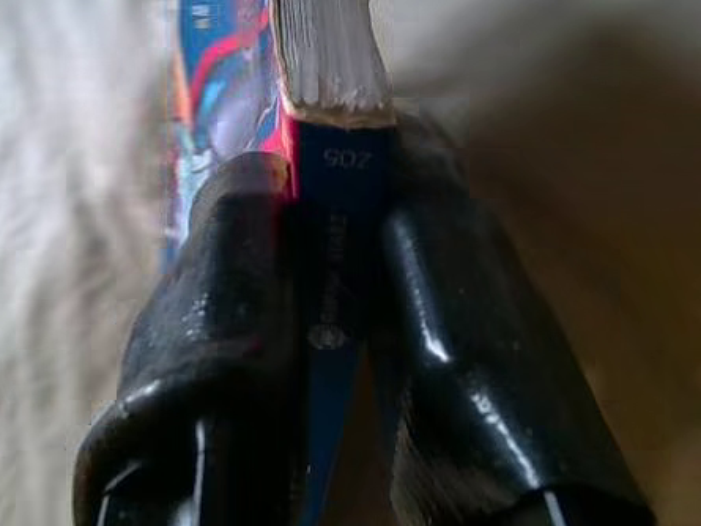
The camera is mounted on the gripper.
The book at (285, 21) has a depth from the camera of 0.074 m.
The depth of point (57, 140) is 0.335 m.
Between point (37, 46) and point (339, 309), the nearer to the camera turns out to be point (339, 309).
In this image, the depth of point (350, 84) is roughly 0.070 m.
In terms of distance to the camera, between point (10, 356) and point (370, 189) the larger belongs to point (10, 356).
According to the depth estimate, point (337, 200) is 0.071 m from the camera.
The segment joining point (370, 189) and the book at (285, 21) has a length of 0.024 m.
